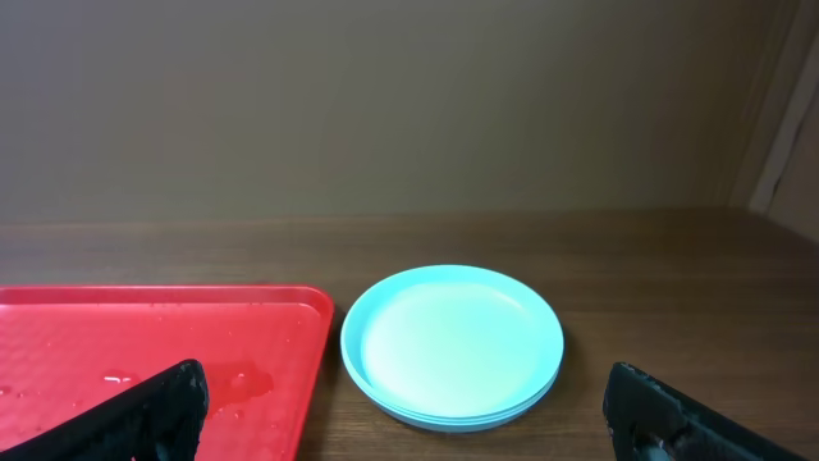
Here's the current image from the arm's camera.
How much more must the gripper move forward for its fingers to be level with the plates near [451, 345]?
0.216 m.
I need to center on the plates near [451, 345]. Shift left or right?
Right.
